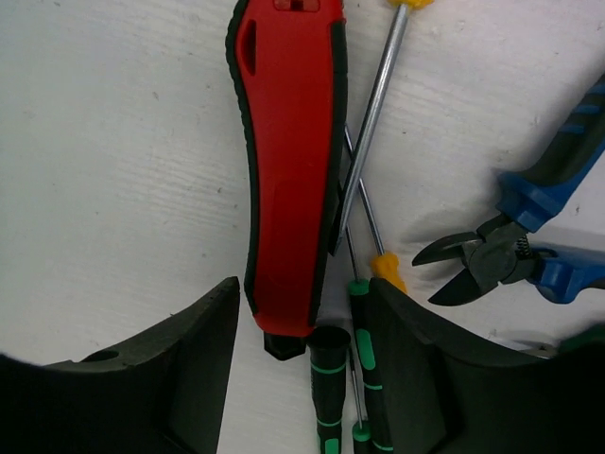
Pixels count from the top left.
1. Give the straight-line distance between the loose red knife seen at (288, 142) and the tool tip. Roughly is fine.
2 in
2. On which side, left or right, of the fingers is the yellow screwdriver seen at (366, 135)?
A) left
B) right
B
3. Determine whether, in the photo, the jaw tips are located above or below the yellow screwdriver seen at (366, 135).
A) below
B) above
A
